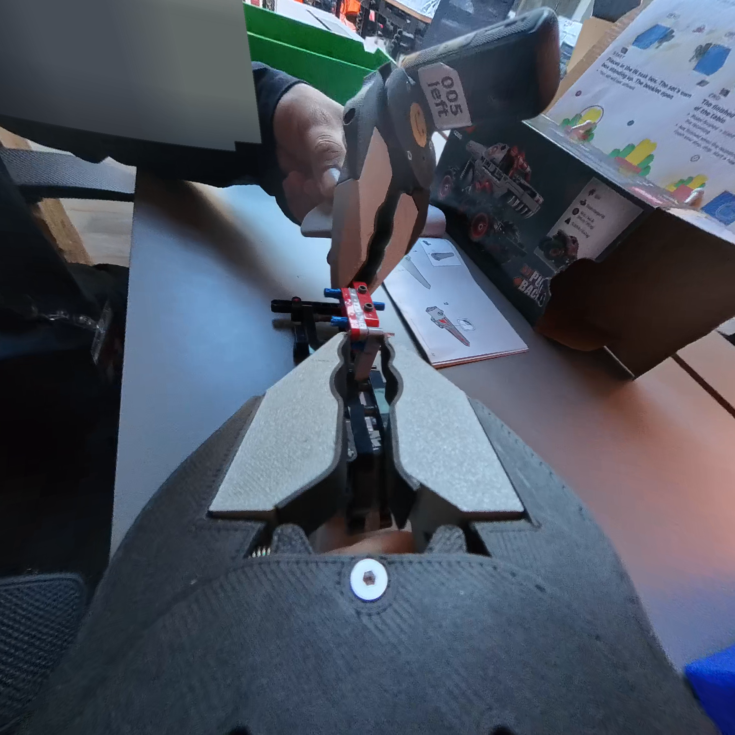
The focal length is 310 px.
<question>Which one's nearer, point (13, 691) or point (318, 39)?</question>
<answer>Point (13, 691).</answer>
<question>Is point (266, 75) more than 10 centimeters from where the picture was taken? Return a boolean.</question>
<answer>True</answer>
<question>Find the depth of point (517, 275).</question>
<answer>Roughly 35.6 centimeters.</answer>
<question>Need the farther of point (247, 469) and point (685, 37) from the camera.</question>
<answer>Point (685, 37).</answer>
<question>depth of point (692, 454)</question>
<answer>Roughly 29.6 centimeters.</answer>
